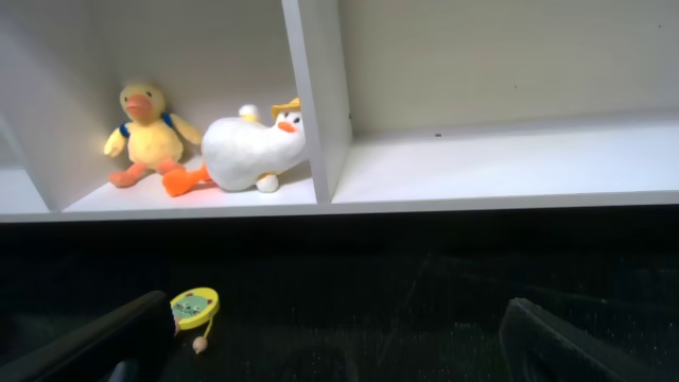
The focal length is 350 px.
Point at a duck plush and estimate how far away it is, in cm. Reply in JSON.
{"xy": [253, 152], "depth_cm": 34.9}
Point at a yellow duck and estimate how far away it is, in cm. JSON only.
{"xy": [154, 144], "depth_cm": 42.1}
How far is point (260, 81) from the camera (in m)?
0.447
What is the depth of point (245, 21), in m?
0.418
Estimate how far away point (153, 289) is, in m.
0.393
